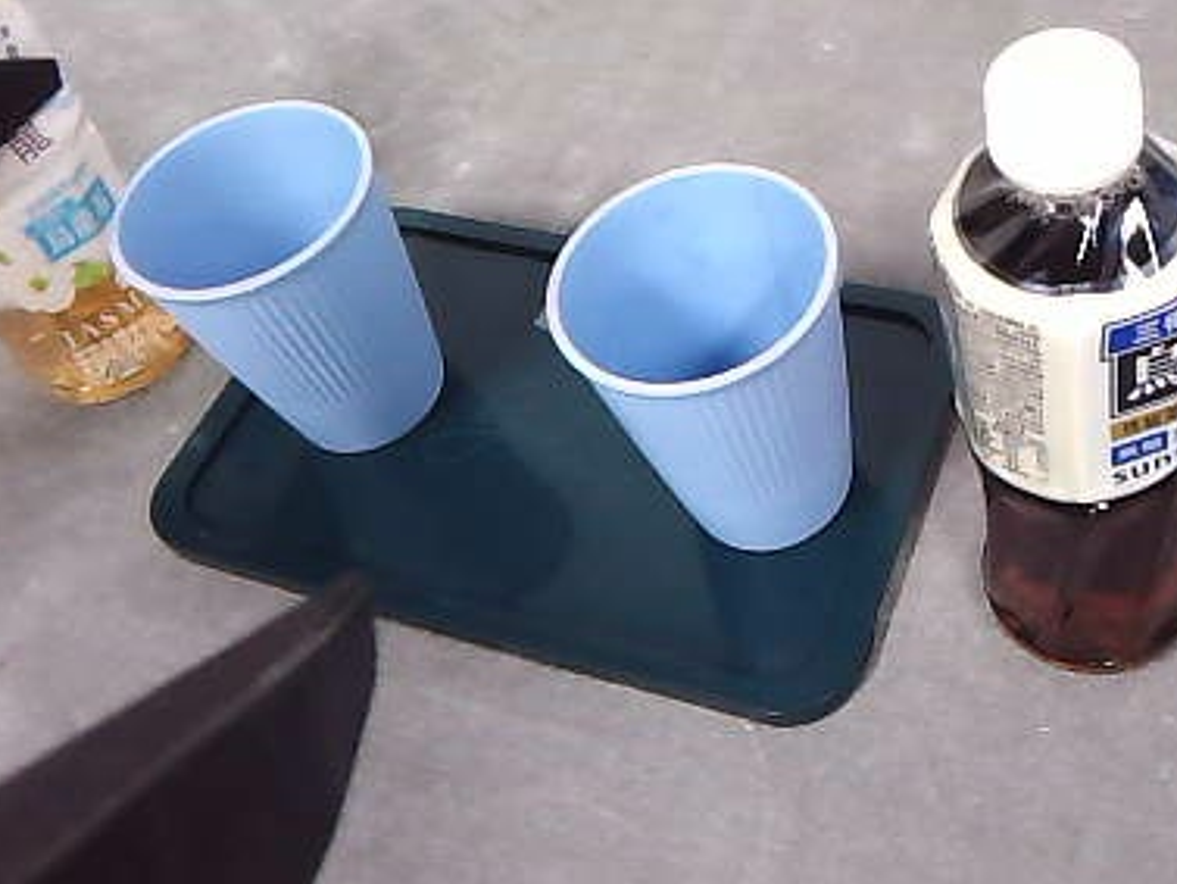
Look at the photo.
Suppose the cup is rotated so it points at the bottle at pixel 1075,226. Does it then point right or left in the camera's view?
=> Right.
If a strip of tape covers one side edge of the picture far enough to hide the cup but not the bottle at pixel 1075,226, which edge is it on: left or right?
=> Left.
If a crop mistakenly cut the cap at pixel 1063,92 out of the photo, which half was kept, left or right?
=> Left.
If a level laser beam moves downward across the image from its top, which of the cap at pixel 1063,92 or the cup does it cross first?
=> The cap.
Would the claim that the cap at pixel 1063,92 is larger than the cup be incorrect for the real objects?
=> Yes.
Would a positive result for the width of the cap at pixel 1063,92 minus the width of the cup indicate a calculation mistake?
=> Yes.
